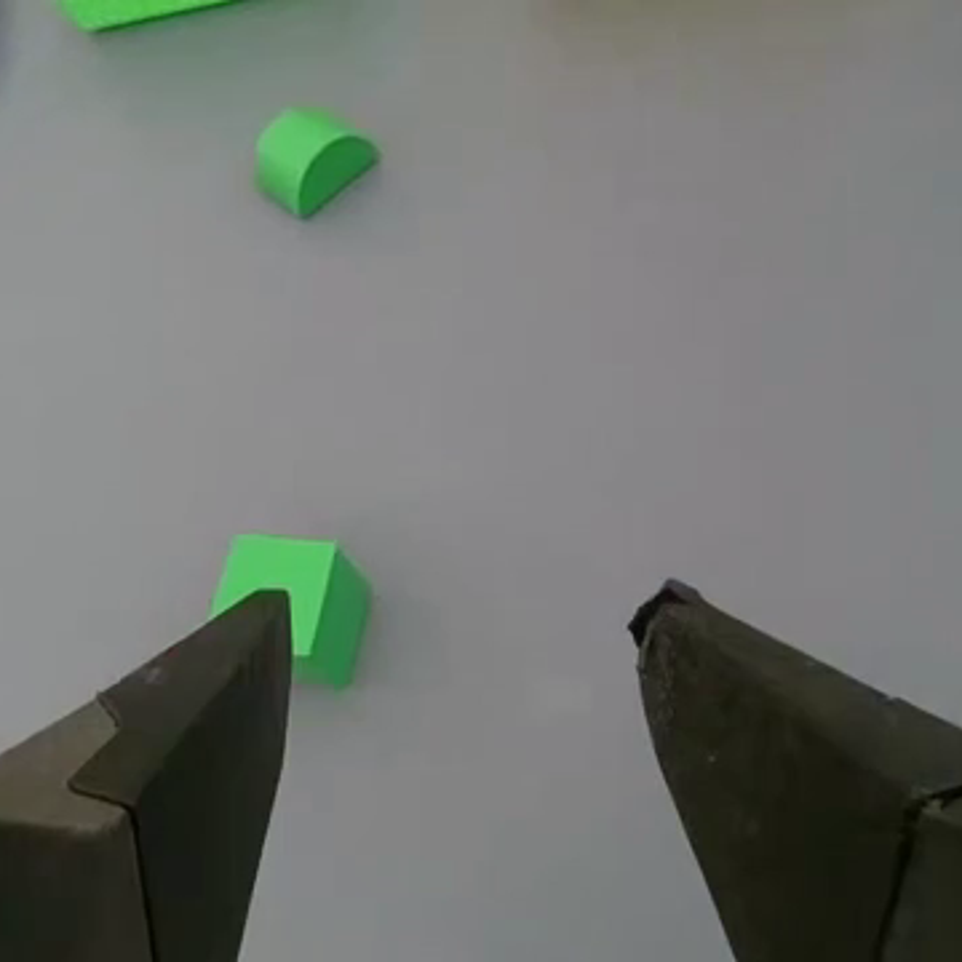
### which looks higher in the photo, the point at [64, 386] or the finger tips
The point at [64, 386].

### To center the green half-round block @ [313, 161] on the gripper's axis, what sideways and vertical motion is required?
3.6 centimetres to the left, then 6.0 centimetres up.

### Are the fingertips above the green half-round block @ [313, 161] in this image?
No.

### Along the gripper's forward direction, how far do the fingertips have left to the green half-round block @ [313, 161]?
22.9 centimetres.

